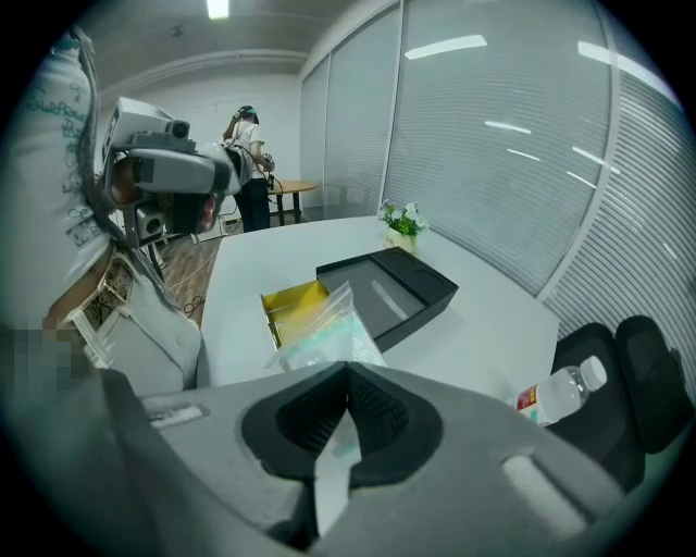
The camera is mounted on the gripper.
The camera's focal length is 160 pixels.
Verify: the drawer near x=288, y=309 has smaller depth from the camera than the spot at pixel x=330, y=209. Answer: Yes
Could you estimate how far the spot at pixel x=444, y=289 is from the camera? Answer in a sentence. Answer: The distance from the camera to the spot at pixel x=444, y=289 is 32.4 cm.
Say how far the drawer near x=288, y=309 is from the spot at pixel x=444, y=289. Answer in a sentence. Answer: Going straight from the drawer near x=288, y=309 to the spot at pixel x=444, y=289 covers 34.0 cm.
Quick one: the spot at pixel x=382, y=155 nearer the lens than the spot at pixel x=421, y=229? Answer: No
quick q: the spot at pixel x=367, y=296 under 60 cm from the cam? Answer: Yes
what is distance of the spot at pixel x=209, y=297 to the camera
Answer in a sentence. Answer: The camera depth at the spot at pixel x=209, y=297 is 35.1 cm.
